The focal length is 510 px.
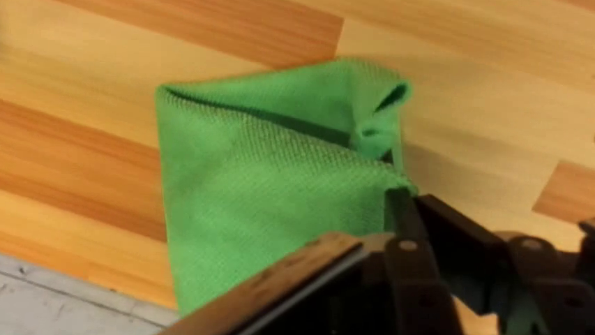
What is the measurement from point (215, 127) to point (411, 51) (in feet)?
0.288

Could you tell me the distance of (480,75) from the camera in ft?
0.685

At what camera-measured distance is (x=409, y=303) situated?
3.67 inches

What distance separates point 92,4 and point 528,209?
0.723 feet

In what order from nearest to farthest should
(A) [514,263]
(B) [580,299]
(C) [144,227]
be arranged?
(B) [580,299] < (A) [514,263] < (C) [144,227]

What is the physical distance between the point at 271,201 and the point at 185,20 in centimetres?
9.1

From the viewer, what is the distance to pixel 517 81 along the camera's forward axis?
206 mm

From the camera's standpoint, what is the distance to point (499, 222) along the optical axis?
239mm

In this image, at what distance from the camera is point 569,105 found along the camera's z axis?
0.672 feet

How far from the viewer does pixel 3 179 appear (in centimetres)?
30.3

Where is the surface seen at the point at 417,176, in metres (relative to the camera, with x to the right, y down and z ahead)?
(0.057, 0.004, 0.238)

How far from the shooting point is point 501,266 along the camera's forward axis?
4.87 inches

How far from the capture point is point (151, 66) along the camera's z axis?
0.247 metres

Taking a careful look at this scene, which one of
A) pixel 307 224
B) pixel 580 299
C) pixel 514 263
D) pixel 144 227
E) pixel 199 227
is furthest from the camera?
pixel 144 227

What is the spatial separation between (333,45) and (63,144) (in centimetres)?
15.7

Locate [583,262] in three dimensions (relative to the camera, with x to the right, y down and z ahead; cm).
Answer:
(7.2, 2.4, 12.3)

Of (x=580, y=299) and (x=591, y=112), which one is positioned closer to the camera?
(x=580, y=299)

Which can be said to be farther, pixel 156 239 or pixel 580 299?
pixel 156 239

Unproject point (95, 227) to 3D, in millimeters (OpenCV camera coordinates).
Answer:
(-115, 34, 304)

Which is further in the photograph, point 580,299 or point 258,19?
point 258,19

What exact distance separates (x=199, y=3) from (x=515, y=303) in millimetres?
178

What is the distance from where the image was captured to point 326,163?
0.628ft

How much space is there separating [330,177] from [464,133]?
0.072m
